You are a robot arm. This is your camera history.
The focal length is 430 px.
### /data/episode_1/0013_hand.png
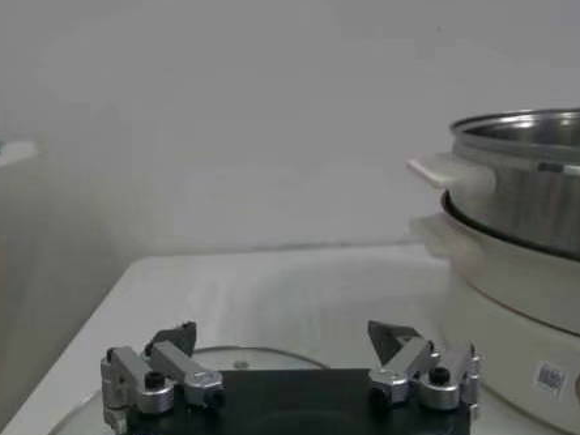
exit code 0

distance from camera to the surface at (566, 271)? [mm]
approx. 291 mm
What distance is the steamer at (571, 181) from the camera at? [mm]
approx. 275 mm
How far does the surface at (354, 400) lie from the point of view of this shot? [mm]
approx. 151 mm
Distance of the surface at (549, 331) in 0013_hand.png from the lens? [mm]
approx. 312 mm
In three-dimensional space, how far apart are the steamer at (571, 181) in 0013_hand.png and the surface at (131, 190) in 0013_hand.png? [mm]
approx. 594 mm
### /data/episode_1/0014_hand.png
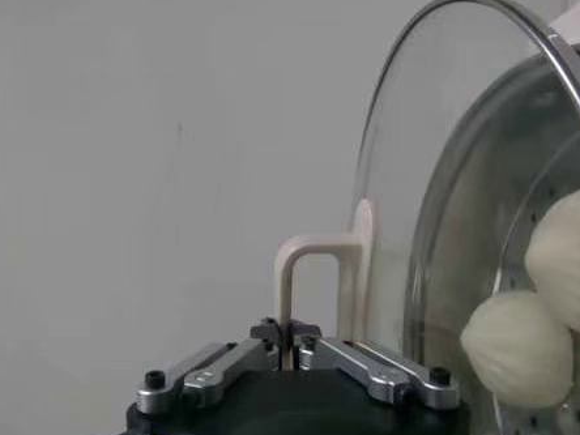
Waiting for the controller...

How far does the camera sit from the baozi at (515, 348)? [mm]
approx. 273 mm
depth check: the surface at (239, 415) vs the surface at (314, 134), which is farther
the surface at (314, 134)
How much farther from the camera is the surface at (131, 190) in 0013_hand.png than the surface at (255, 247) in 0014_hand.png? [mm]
158 mm
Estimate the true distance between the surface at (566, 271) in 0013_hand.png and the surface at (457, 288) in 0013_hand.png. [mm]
approx. 115 mm
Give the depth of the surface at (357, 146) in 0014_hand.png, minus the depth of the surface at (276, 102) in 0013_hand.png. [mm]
-113 mm
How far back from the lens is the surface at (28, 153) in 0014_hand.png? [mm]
approx. 505 mm
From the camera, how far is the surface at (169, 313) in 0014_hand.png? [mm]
approx. 515 mm
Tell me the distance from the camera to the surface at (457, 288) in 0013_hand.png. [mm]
approx. 398 mm
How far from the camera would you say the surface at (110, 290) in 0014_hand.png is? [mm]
approx. 509 mm
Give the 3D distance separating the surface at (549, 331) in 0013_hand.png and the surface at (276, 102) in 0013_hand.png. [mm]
approx. 468 mm
